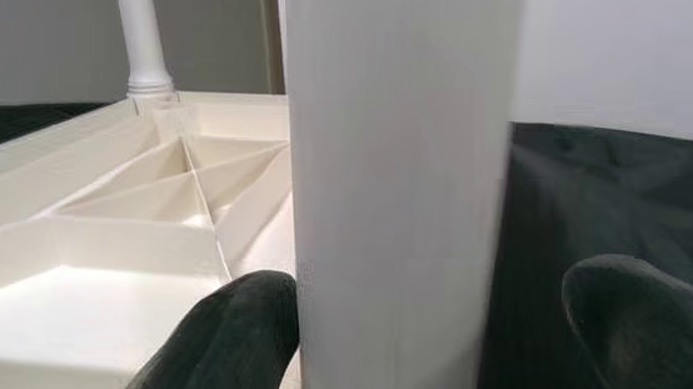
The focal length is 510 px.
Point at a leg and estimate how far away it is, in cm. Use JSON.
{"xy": [394, 227], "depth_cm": 6.7}
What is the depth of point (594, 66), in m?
0.515
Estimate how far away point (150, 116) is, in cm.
51.9
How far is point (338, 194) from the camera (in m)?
0.067
